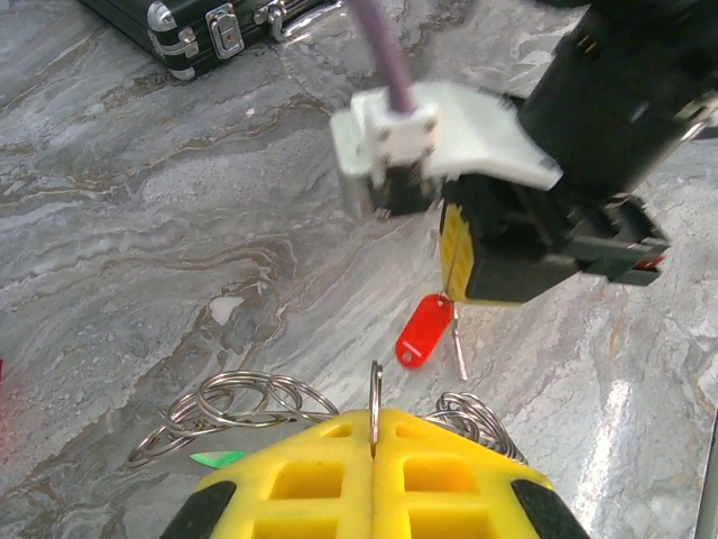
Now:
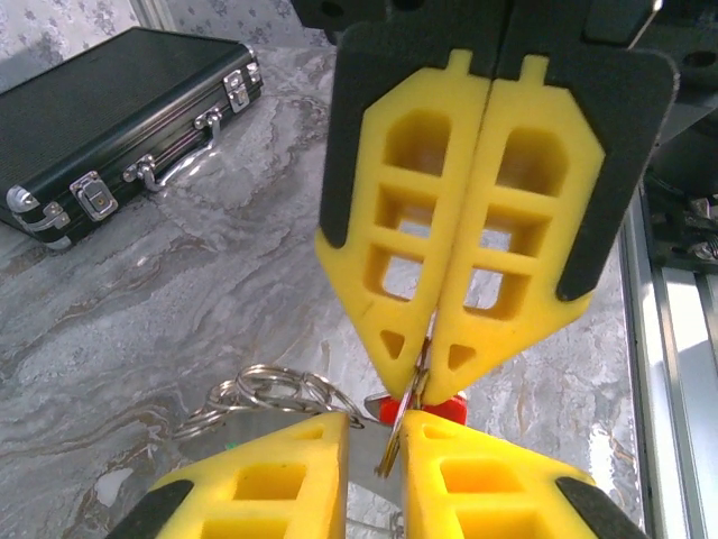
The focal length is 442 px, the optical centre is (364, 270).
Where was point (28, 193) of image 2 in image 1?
[168, 12]
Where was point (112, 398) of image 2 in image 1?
[227, 233]
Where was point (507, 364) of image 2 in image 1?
[608, 296]
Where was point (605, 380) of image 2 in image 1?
[703, 333]
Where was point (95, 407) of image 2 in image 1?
[212, 237]
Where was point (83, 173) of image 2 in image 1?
[220, 3]
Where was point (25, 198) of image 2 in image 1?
[164, 16]
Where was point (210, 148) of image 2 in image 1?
[338, 7]
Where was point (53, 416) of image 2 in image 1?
[173, 235]
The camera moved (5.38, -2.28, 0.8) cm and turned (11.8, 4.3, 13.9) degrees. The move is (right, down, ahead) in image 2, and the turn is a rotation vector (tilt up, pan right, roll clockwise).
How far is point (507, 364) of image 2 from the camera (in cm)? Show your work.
In image 1: (608, 296)
Lens distortion: small
Corrected for the turn = (608, 296) rotated by (-11.8, -4.3, -13.9) degrees = (581, 331)
Disparity in x = 581 - 507 = 74 px
Pixels from centre = 581 - 364 = 217 px
Depth = (focal length * move right - pixels from centre * move ahead) / disparity = (442 * 5.38 - 217 * 0.8) / 74 = (2377.96 - 173.6) / 74 = 2204.36 / 74 = 29.8 cm
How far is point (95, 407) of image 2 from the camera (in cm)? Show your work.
In image 1: (212, 237)
Lens distortion: small
Corrected for the turn = (212, 237) rotated by (-11.8, -4.3, -13.9) degrees = (179, 372)
Disparity in x = 179 - 95 = 84 px
Pixels from centre = 179 - 364 = -185 px
Depth = (focal length * move right - pixels from centre * move ahead) / disparity = (442 * 5.38 - (-185) * 0.8) / 84 = (2377.96 - (-148)) / 84 = 2525.96 / 84 = 30.1 cm
